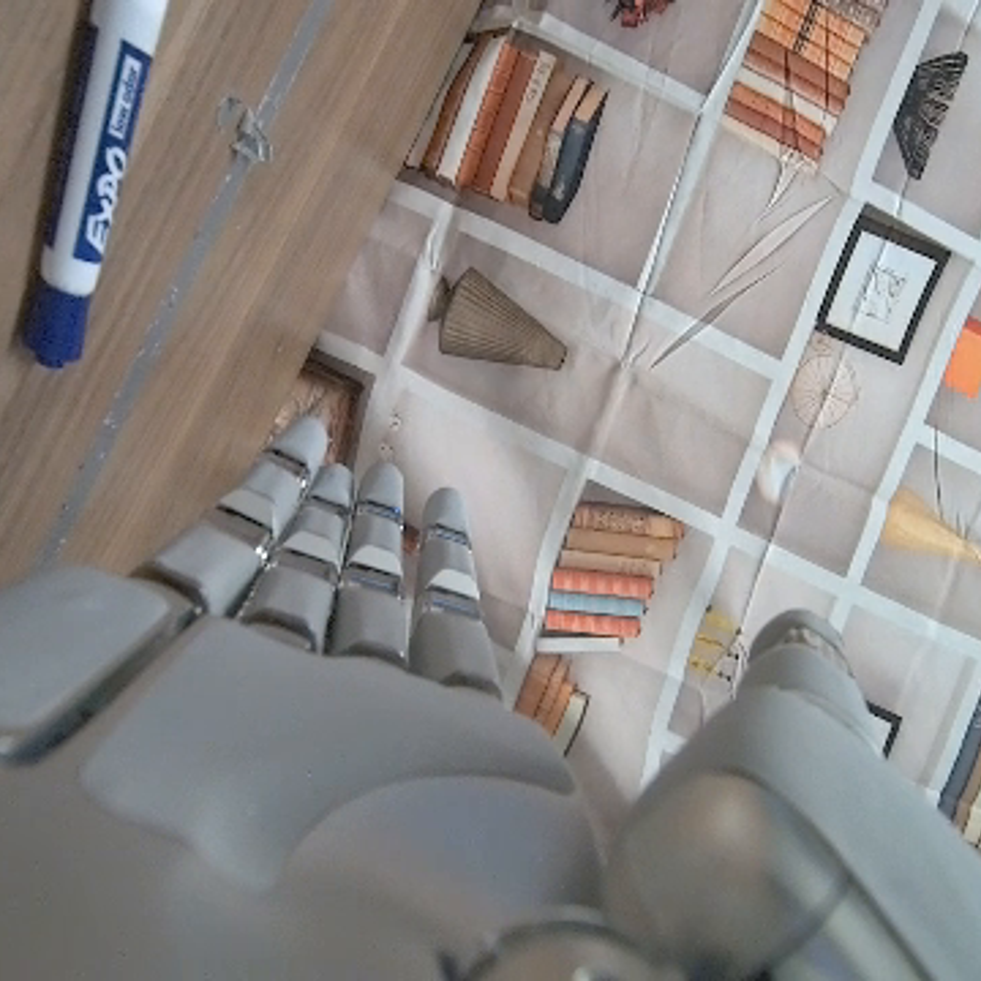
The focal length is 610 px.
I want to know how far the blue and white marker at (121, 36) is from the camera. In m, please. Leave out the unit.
0.180
